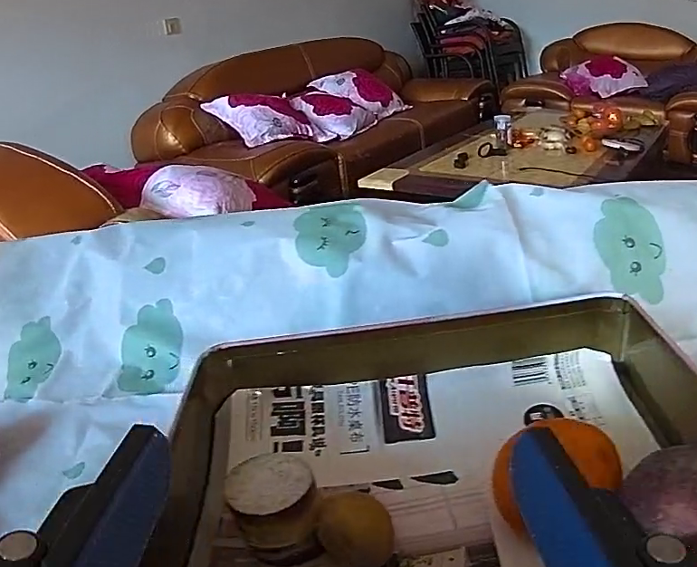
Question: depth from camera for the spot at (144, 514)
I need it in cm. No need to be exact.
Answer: 9 centimeters

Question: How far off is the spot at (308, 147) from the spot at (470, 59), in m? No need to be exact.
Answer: 2.07 meters

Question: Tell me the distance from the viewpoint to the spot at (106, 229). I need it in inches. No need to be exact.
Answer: 14 inches

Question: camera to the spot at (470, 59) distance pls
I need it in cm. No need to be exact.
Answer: 372 centimeters

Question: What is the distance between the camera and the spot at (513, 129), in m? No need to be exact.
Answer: 1.98 meters

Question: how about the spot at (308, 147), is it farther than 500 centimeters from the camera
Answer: no

